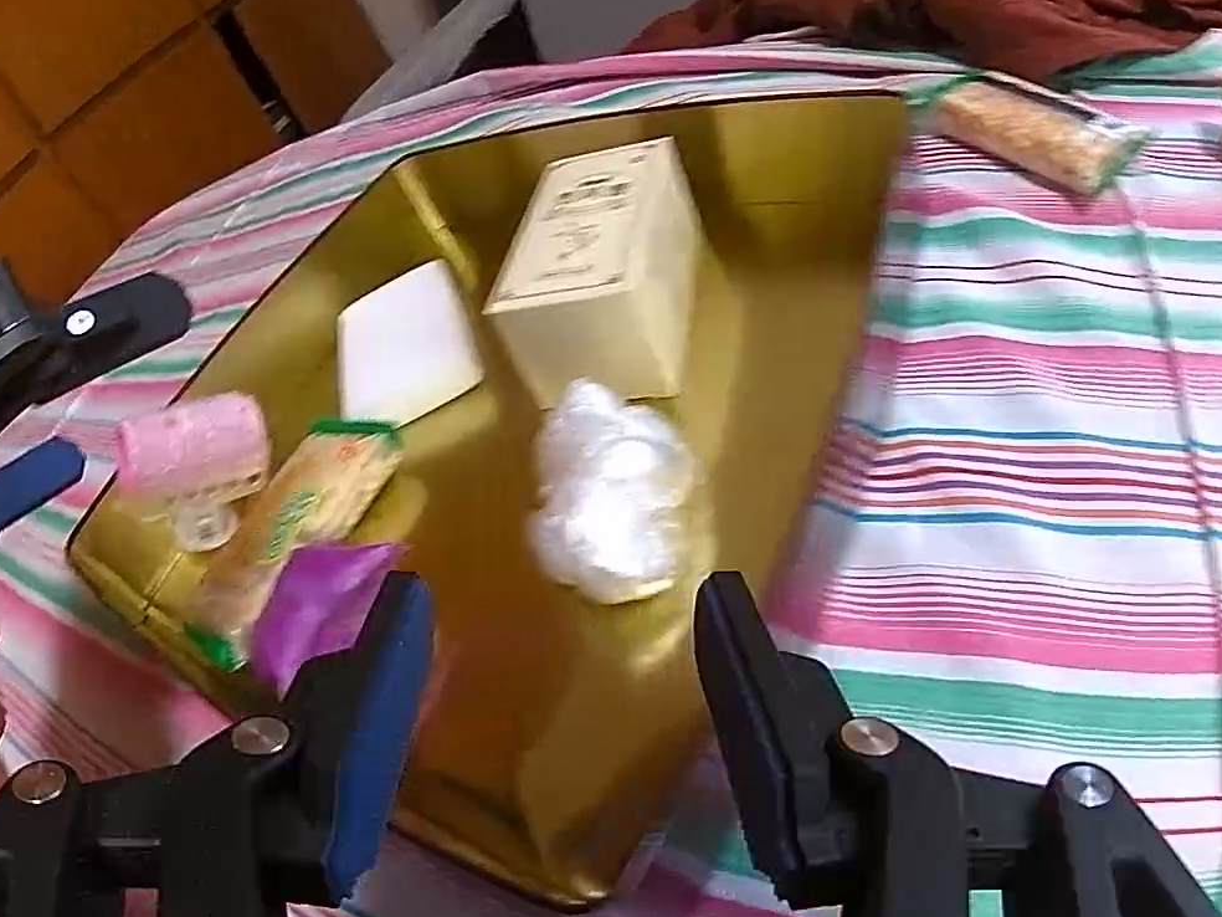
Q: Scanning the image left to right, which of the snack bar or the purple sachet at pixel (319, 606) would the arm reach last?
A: the snack bar
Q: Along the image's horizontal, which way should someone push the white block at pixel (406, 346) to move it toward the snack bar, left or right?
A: right
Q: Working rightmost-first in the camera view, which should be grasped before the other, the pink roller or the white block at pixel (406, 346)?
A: the white block
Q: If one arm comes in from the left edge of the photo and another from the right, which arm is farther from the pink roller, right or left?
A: right
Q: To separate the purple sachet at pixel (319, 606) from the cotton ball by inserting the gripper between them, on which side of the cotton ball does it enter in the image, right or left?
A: left
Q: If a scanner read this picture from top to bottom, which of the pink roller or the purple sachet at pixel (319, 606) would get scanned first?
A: the pink roller
